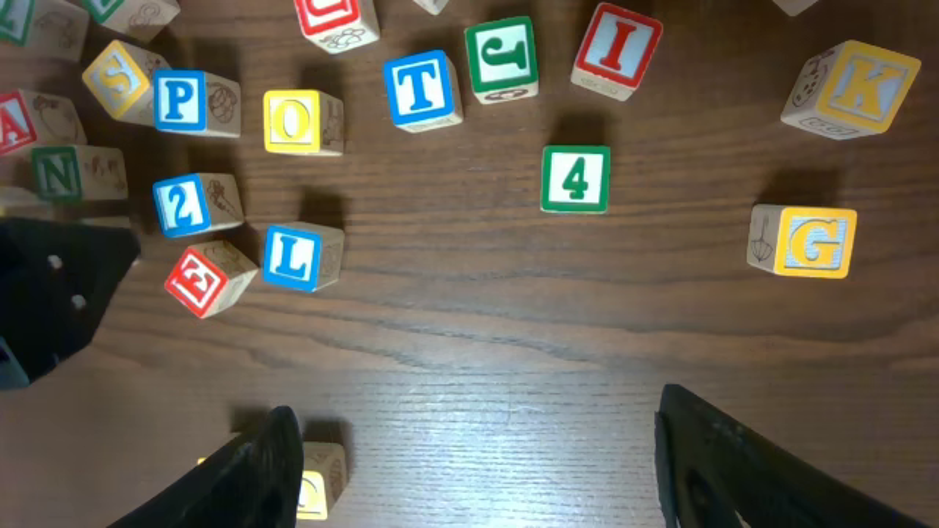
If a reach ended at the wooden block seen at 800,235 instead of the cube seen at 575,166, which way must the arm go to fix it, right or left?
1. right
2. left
2

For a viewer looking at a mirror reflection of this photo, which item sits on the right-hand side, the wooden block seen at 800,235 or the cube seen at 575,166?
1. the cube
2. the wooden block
1

